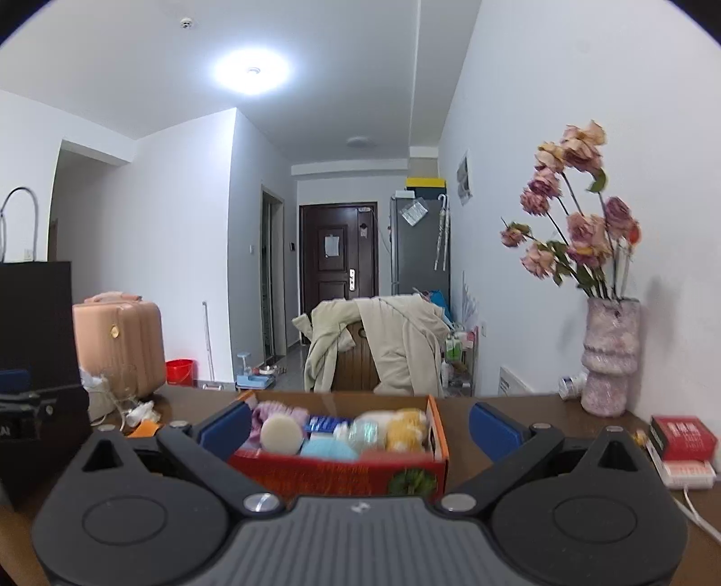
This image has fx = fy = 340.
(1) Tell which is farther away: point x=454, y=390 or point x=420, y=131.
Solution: point x=420, y=131
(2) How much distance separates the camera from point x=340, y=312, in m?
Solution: 1.27
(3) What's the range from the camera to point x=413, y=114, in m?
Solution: 2.67
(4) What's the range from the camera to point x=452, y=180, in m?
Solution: 2.64
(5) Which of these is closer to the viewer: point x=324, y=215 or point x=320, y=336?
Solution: point x=320, y=336
